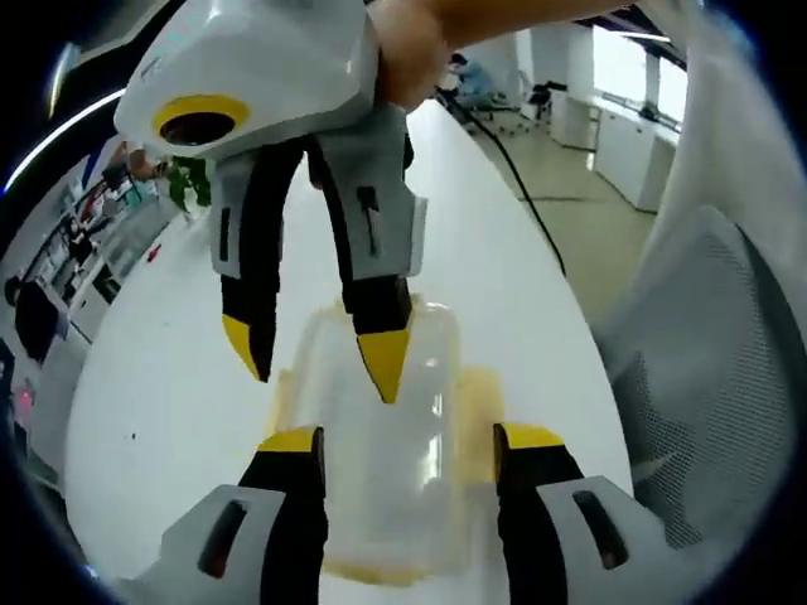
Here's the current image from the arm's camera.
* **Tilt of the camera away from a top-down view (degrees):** 41 deg
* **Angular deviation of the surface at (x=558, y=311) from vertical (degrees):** 90 deg
